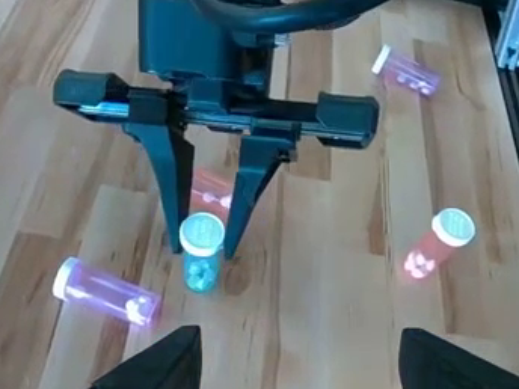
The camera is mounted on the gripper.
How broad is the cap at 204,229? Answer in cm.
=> 2.6
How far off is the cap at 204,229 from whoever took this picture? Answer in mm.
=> 289
